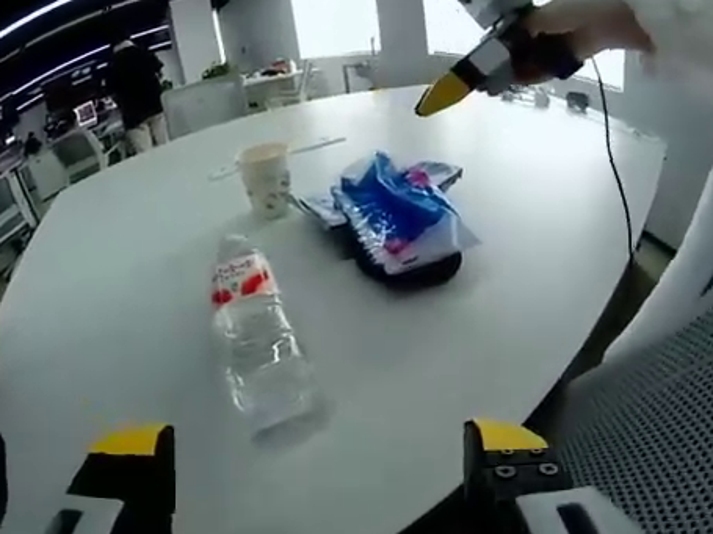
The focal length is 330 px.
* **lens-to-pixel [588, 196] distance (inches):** 17
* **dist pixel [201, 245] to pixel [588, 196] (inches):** 22
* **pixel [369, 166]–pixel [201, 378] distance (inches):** 10
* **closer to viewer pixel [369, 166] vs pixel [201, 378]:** pixel [201, 378]
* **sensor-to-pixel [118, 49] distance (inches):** 69
